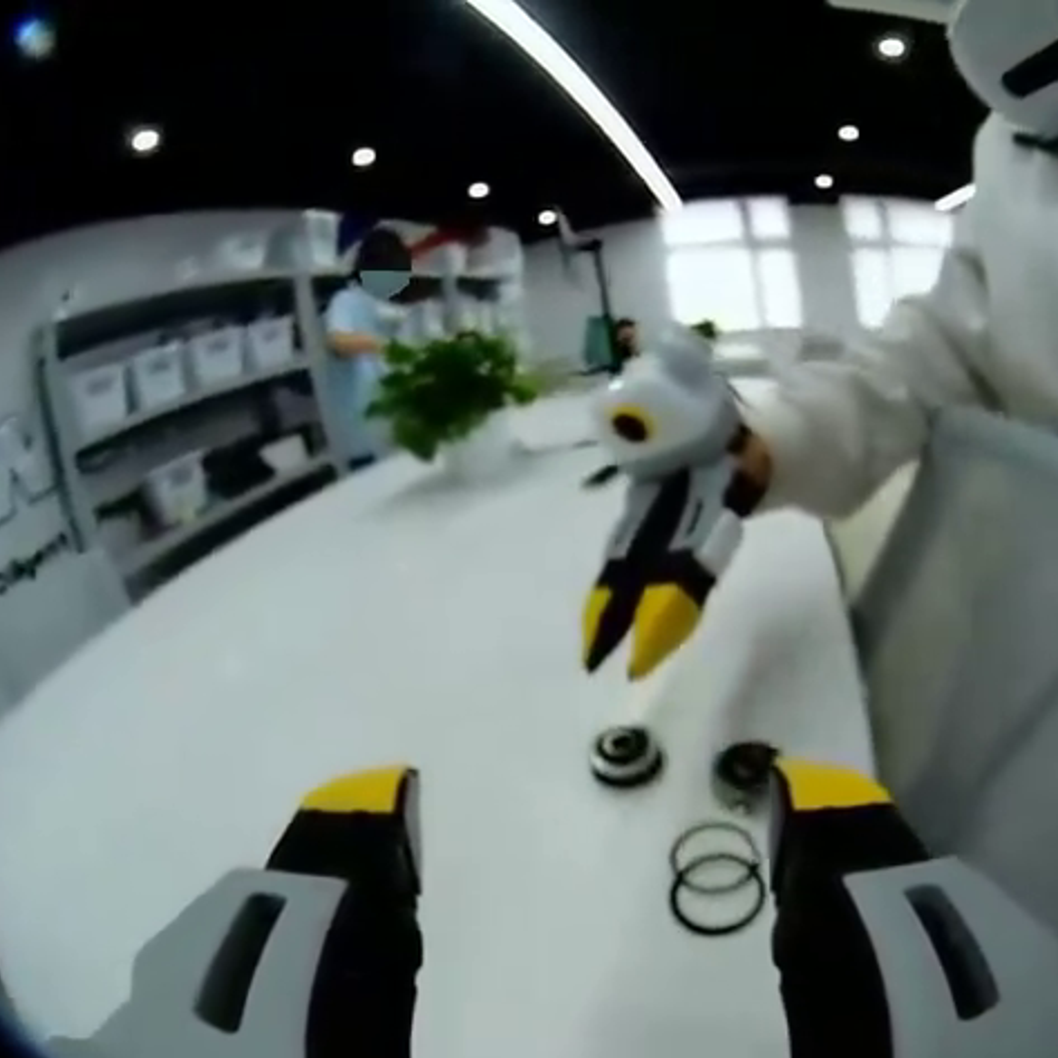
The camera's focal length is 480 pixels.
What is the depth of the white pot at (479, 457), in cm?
95.3
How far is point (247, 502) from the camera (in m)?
1.835
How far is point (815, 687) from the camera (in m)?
0.284
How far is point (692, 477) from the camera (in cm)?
27.2
